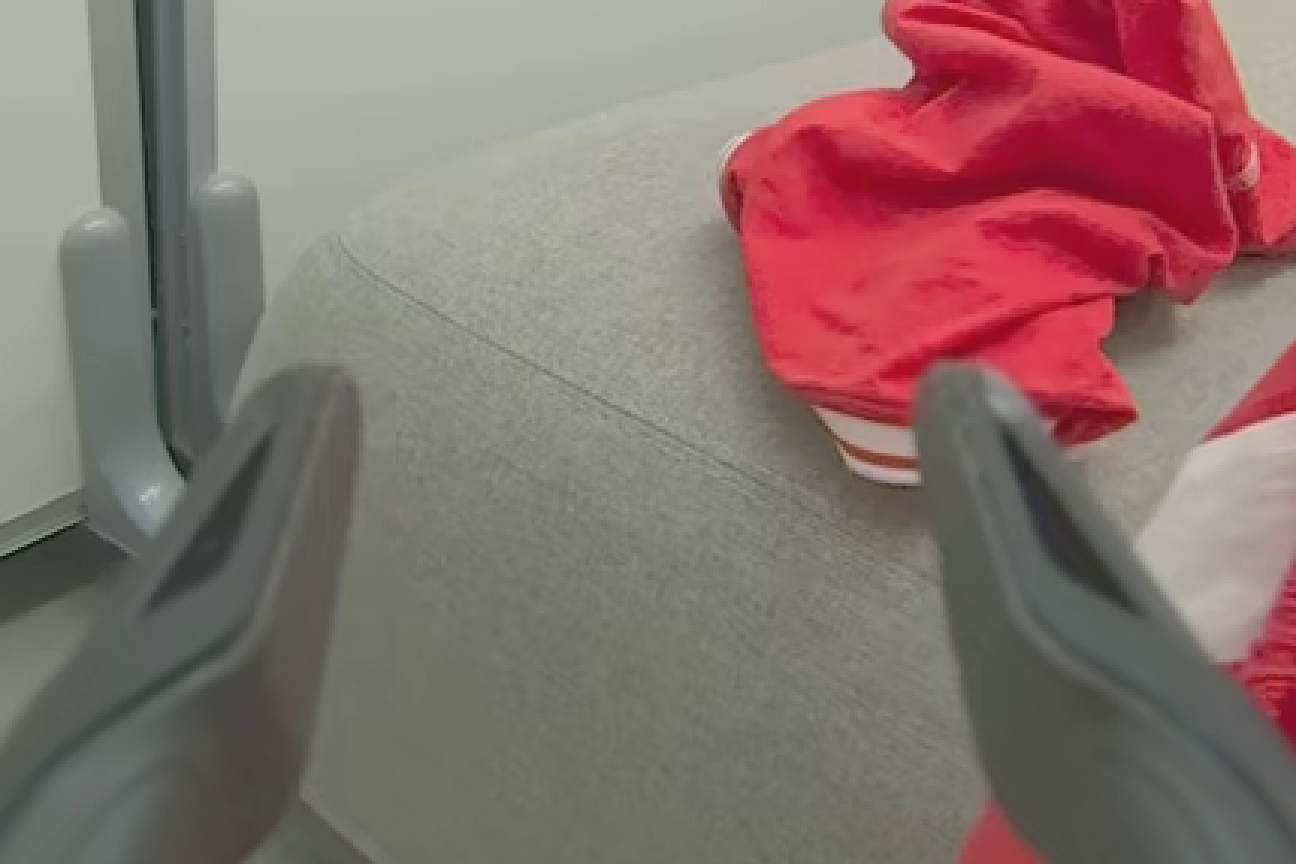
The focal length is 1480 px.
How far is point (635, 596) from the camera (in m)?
0.429
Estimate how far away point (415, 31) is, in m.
0.892
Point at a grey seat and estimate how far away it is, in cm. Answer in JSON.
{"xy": [638, 768], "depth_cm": 43.5}
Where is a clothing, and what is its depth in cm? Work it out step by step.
Pixel: (962, 203)
Edge pixels: (755, 320), (1237, 81)
Span in pixels = √((1237 − 755)² + (320 − 81)²) = 538 px
Physical span ≈ 16.6 cm
Distance = focal length × physical span ÷ span in pixels = 1480 × 16.6 ÷ 538 = 45.7 cm
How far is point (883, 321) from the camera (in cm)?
40.0
